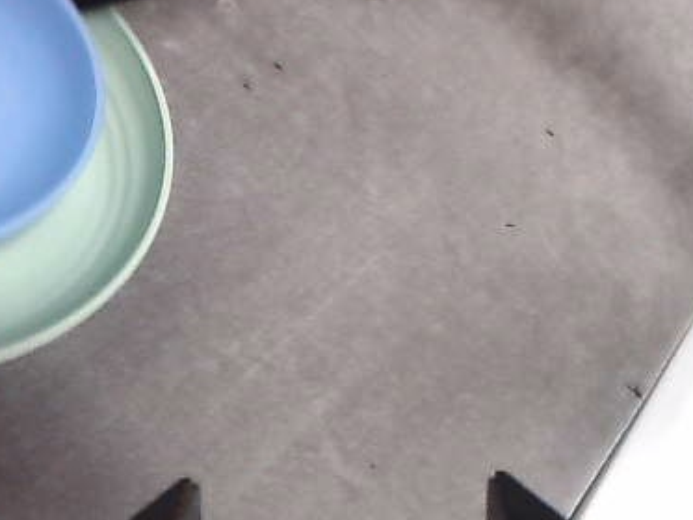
Q1. What depth does the camera see pixel (342,338) at?
A1. It's about 0.378 m away.

Q2. What's the depth of pixel (324,236) in this frame?
A2. The camera is 0.401 m from pixel (324,236).

Q3. Figure out whether pixel (634,56) or pixel (190,411) is nearer the camera.
A3. The nearer one is pixel (190,411).

Q4. Measure pixel (186,327) to pixel (324,236), straight line.
A4. It's about 0.084 m.

